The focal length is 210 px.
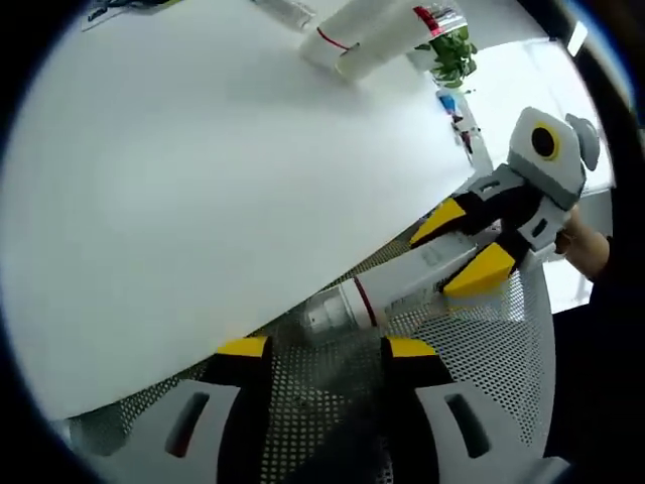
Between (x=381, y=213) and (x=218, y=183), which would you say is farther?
(x=381, y=213)

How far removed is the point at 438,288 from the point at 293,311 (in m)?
0.095

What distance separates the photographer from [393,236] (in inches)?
8.20

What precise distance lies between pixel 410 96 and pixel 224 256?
52.2 cm

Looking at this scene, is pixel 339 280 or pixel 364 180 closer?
pixel 339 280

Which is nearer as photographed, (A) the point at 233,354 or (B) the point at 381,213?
(A) the point at 233,354

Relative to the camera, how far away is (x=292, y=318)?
12.2 centimetres

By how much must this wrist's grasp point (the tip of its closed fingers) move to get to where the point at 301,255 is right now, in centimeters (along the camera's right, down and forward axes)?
(-1.3, -4.2, 0.8)

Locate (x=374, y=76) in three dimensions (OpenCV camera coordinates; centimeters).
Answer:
(7.8, -27.4, 26.7)

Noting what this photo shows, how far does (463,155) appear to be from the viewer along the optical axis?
85.8 centimetres

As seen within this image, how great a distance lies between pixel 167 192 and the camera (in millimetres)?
81

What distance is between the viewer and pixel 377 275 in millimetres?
125

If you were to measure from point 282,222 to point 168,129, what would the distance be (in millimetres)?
90

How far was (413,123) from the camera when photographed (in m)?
0.340

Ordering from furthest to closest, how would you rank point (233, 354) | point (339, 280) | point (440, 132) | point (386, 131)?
point (440, 132) → point (386, 131) → point (339, 280) → point (233, 354)

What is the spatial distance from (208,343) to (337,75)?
10.78 inches

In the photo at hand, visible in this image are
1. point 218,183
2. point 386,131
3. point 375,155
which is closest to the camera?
point 218,183

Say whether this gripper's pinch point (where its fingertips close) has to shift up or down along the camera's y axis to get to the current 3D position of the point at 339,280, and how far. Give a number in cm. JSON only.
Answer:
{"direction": "up", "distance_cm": 2.3}

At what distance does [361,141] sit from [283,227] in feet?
0.428

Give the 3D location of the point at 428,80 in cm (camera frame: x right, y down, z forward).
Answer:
(54.9, -87.7, 80.6)

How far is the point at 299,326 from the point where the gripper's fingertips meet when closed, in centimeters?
1.5

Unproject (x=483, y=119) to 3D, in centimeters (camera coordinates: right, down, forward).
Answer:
(167.8, -132.2, 154.5)

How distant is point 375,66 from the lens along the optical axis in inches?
6.97

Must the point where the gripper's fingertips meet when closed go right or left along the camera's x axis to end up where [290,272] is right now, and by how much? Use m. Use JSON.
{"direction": "left", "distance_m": 0.019}

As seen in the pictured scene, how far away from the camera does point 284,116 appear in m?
0.135

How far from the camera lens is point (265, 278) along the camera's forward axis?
4.47 inches

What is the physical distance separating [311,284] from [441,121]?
839 mm
